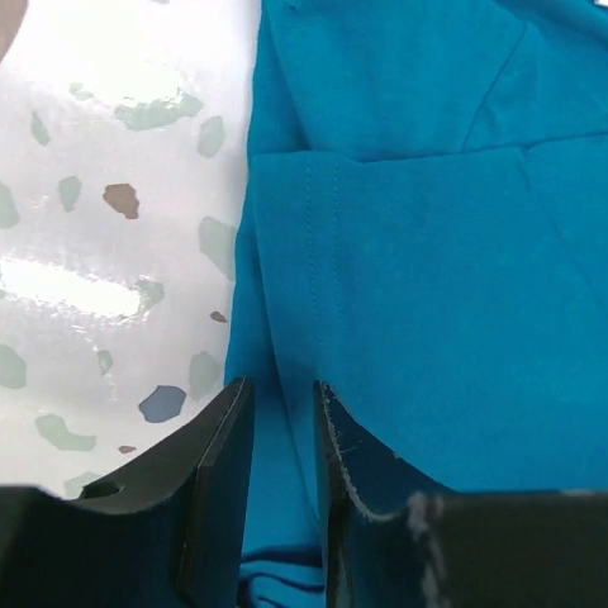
Prompt: distance from fingertips to the blue cloth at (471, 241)?
Response: 73 mm

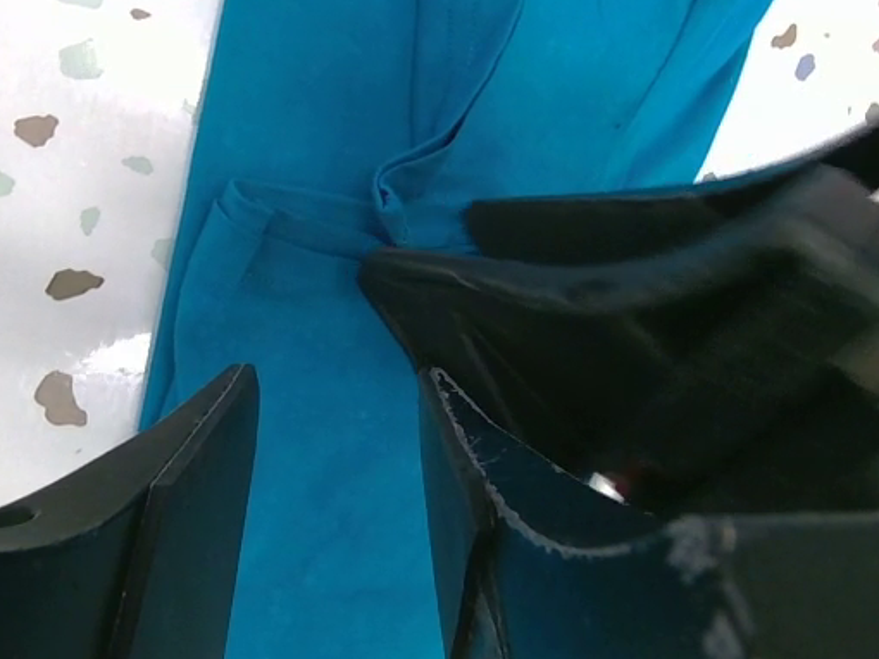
Prompt: distance from fingertips to the blue cloth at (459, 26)?
Response: 135 mm

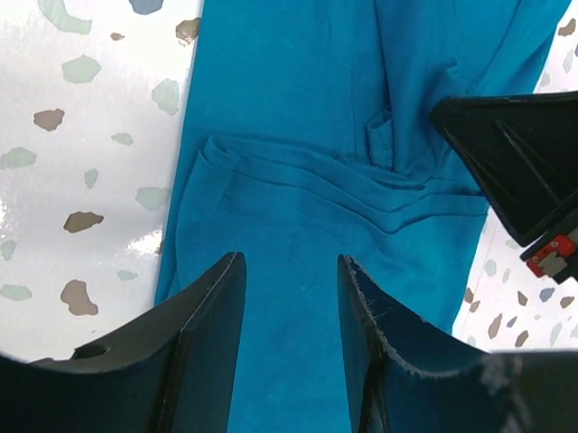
Prompt: distance from fingertips to the blue cloth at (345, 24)?
Response: 132 mm

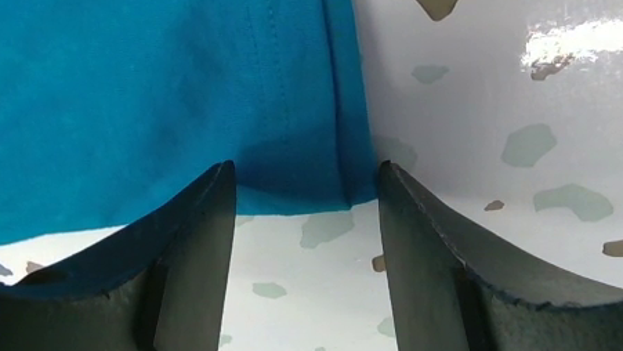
Prompt: distance from fingertips to the cloth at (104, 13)?
Response: 70 mm

